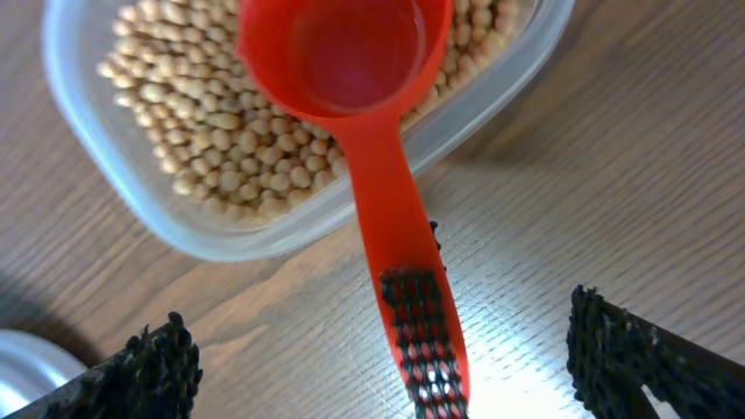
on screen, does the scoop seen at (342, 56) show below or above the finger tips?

above

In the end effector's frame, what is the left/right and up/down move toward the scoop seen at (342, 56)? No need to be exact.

0.01 metres left, 0.06 metres up

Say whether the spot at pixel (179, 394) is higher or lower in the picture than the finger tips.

lower

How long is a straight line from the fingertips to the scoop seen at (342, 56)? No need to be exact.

0.10 metres

